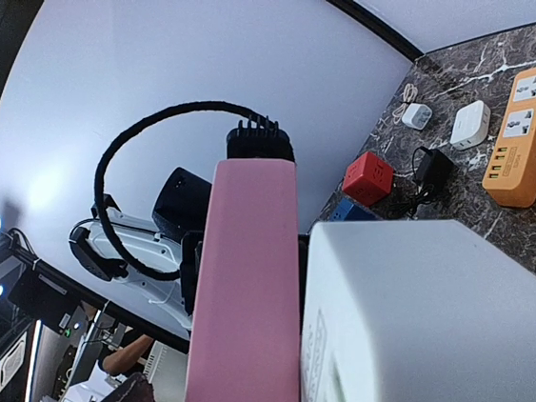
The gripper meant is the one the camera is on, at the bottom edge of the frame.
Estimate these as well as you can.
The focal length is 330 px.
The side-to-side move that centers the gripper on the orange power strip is 22.1 centimeters right.
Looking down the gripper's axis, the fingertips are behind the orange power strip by 17.2 centimeters.
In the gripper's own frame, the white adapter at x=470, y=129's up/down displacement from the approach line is 5.3 centimeters up.
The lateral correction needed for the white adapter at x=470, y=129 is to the right.
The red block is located 44.1 centimeters from the end effector's fingertips.
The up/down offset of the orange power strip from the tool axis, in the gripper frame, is 4.0 centimeters up.
